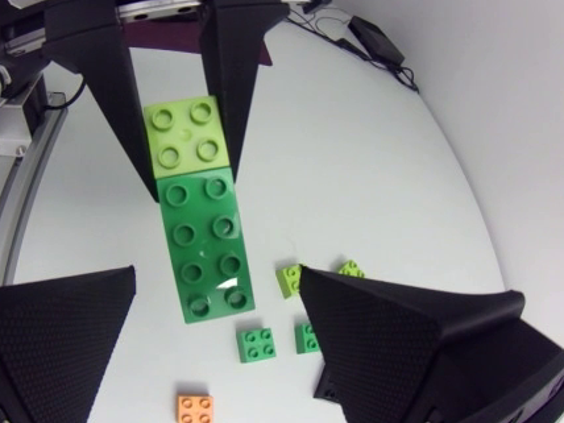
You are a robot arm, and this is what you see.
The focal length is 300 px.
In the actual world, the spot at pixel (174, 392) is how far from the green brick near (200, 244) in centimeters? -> 20.5cm.
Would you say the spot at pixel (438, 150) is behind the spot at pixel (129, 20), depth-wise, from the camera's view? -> Yep.
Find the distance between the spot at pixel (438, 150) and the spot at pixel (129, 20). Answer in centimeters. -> 75.2cm.
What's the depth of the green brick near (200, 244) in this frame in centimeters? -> 11.7cm.
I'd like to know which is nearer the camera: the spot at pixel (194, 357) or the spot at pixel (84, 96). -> The spot at pixel (194, 357).
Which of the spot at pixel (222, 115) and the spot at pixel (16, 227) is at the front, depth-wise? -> The spot at pixel (222, 115).
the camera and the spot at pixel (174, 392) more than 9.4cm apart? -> Yep.
